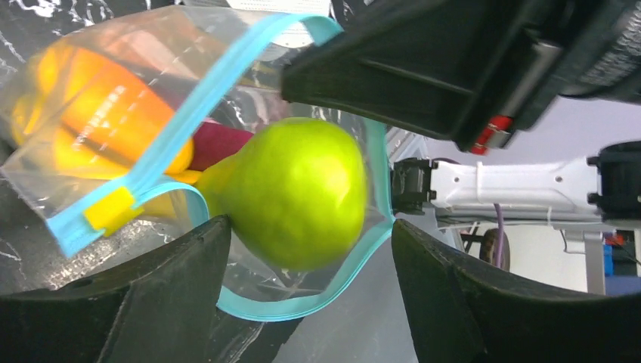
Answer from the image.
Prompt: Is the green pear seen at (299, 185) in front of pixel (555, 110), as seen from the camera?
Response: Yes

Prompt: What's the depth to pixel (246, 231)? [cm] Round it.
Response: 14 centimeters

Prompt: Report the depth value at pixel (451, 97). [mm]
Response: 142 millimeters

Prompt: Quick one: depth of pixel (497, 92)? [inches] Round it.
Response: 5 inches

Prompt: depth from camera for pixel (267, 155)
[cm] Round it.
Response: 14 centimeters

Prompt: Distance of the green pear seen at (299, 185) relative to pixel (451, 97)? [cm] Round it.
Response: 8 centimeters

